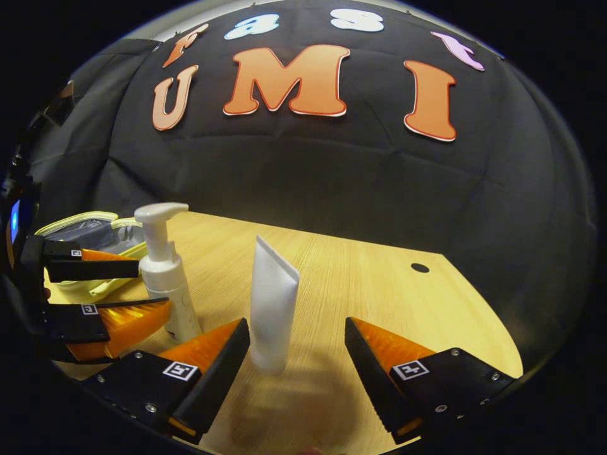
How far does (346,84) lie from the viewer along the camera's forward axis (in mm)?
372

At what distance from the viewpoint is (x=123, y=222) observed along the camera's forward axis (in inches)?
13.55

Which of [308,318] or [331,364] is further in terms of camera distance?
[308,318]

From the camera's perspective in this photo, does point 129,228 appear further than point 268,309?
Yes

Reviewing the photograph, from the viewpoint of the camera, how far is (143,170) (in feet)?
1.959

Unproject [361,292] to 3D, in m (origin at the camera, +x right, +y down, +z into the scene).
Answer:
(0.107, 0.133, 0.340)

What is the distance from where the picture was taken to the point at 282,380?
0.159 m

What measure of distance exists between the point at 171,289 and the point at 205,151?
0.538m

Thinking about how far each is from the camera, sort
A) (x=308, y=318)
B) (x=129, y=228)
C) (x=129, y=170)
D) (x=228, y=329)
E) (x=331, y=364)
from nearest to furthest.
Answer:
(x=228, y=329) < (x=331, y=364) < (x=308, y=318) < (x=129, y=228) < (x=129, y=170)

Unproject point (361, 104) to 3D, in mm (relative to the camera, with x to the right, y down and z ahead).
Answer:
(144, -338, 391)

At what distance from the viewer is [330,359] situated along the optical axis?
0.637ft

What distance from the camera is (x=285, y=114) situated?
1.426 feet

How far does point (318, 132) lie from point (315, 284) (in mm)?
393

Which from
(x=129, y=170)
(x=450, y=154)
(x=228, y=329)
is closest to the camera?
(x=228, y=329)

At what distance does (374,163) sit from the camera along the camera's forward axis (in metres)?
0.456

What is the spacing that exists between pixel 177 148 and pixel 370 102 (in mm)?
606

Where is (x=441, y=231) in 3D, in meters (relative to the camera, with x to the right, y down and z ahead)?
(0.402, 0.010, 0.492)

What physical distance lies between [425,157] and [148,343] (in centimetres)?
67.2

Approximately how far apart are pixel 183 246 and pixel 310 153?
406 millimetres

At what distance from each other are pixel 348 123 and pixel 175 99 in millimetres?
597

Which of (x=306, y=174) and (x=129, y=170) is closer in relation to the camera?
(x=306, y=174)

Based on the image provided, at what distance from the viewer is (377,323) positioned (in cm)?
26.3

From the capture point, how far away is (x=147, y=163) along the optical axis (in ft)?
1.905
